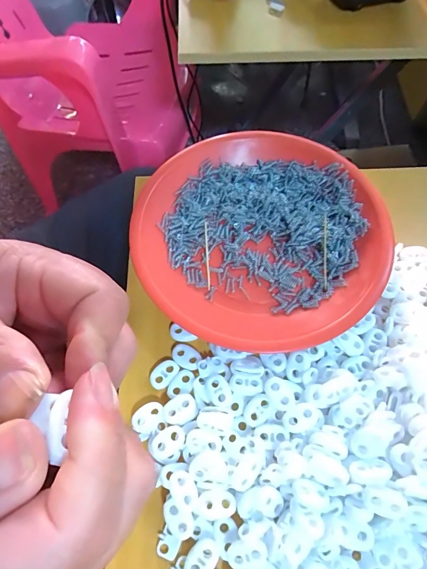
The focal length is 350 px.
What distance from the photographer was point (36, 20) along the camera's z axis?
776 mm

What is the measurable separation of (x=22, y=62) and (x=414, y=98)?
99.4 cm

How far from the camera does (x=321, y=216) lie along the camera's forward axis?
28.6 centimetres

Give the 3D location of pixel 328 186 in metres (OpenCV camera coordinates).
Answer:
(0.095, -0.081, 0.295)

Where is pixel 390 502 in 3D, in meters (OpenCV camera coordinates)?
(0.096, 0.118, 0.186)

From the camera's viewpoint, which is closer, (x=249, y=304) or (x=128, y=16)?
(x=249, y=304)

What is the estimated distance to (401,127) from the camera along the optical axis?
3.762 feet

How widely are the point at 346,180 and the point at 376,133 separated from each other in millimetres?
1000

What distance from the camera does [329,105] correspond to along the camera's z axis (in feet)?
3.800

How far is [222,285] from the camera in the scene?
27.1 centimetres

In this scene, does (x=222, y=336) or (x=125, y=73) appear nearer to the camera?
(x=222, y=336)

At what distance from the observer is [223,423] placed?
0.718 feet

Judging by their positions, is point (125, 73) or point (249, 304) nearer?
point (249, 304)

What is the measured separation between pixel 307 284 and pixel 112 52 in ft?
2.681

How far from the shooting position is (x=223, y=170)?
30.6cm

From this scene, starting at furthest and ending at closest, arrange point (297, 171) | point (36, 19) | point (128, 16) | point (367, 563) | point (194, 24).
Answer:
1. point (128, 16)
2. point (36, 19)
3. point (194, 24)
4. point (297, 171)
5. point (367, 563)

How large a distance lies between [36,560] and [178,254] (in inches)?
8.73

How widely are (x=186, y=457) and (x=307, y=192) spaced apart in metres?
0.225

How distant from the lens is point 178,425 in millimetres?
220

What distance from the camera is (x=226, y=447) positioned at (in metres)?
0.216

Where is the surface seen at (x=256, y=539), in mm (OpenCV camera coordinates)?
(24, 142, 189)

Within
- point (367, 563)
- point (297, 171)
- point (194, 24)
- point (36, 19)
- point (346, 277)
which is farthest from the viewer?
point (36, 19)

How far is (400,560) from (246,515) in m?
0.081
